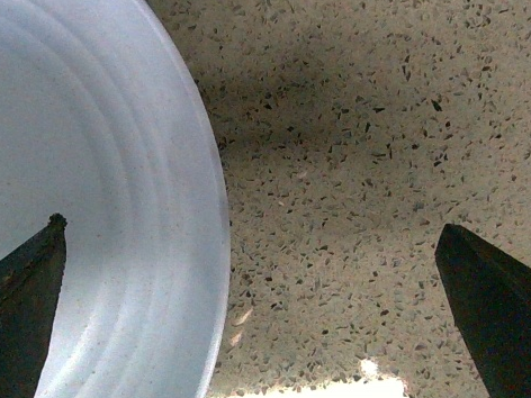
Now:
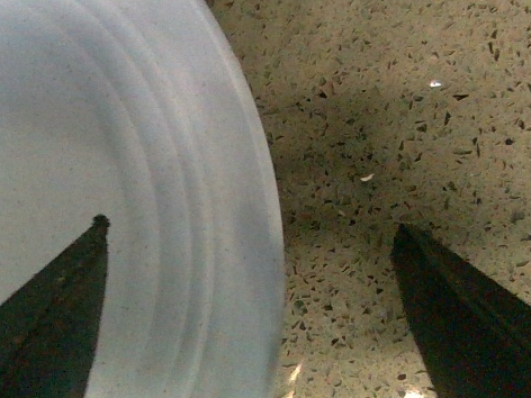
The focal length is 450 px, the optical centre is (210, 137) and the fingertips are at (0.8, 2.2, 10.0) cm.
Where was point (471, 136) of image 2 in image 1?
[386, 142]
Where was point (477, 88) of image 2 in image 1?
[392, 102]
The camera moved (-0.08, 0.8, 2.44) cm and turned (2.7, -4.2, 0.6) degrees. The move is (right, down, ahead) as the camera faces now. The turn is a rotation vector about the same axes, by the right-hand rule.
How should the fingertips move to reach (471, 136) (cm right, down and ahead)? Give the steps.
Same point in image 1: (386, 142)
Lens distortion: small
With the camera's turn undone = (386, 142) rotated by (-2.7, 4.2, -0.6) degrees = (426, 162)
Disparity in x = 426 - 471 = -45 px
Pixels from centre = 426 - 210 = 216 px
Depth = (focal length * move right - pixels from centre * move ahead) / disparity = (450 * (-0.08) - 216 * 2.44) / (-45) = (-36 - 527.04) / (-45) = -563.04 / (-45) = 12.5 cm
Right of the camera = (x - centre x) * depth / focal length = (471 - 210) * 12.5 / 450 = 7.2 cm
Down from the camera = (y - centre y) * depth / focal length = (136 - 137) * 12.5 / 450 = 0.0 cm
From the fingertips = (right, down, depth) - fingertips = (7.2, 0.0, 12.5) - (0.8, 2.2, 10.0) = (6.4, -2.2, 2.5) cm
Between the fingers? no
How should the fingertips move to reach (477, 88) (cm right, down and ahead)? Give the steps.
Same point in image 1: (392, 102)
Lens distortion: small
With the camera's turn undone = (392, 102) rotated by (-2.7, 4.2, -0.6) degrees = (431, 120)
Disparity in x = 431 - 477 = -46 px
Pixels from centre = 431 - 210 = 221 px
Depth = (focal length * move right - pixels from centre * move ahead) / disparity = (450 * (-0.08) - 221 * 2.44) / (-46) = (-36 - 539.24) / (-46) = -575.24 / (-46) = 12.5 cm
Right of the camera = (x - centre x) * depth / focal length = (477 - 210) * 12.5 / 450 = 7.4 cm
Down from the camera = (y - centre y) * depth / focal length = (88 - 137) * 12.5 / 450 = -1.4 cm
From the fingertips = (right, down, depth) - fingertips = (7.4, -1.4, 12.5) - (0.8, 2.2, 10.0) = (6.6, -3.6, 2.5) cm
Between the fingers? no
